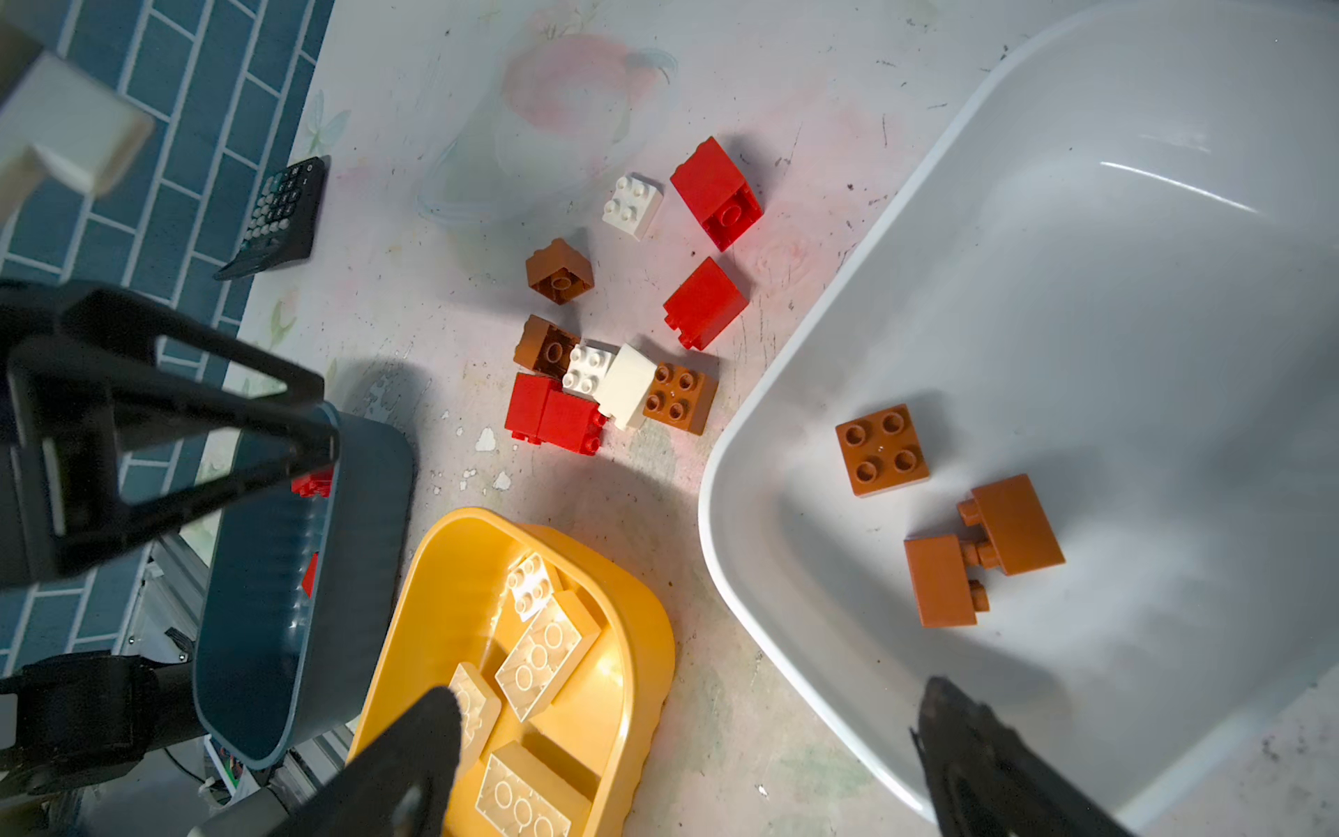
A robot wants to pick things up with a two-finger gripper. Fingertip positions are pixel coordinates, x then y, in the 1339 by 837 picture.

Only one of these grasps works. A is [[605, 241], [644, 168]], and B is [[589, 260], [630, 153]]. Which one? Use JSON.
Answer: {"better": "A", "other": "slips"}

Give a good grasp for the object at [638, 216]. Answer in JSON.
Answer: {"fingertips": [[609, 243], [657, 172]]}

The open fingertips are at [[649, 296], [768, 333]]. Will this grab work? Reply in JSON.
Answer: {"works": true}

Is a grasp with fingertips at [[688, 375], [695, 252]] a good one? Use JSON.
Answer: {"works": false, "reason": "blocked"}

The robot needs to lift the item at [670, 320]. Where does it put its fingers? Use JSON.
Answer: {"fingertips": [[653, 299], [771, 311]]}

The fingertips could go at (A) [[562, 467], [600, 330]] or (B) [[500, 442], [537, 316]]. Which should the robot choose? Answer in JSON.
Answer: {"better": "A", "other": "slips"}

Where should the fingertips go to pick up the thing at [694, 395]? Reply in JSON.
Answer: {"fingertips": [[575, 469], [622, 334]]}

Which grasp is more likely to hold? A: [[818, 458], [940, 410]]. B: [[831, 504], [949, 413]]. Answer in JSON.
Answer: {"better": "B", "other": "blocked"}

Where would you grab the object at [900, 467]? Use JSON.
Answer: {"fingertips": [[839, 512], [932, 395]]}

